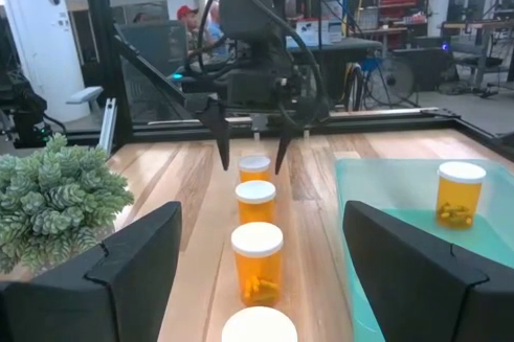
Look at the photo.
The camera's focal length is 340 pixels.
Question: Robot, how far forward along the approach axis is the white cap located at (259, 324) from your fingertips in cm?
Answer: About 6.6 cm.

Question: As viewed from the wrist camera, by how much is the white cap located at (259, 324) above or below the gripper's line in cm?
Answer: 12.0 cm down.

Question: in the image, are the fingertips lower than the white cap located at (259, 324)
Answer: No.

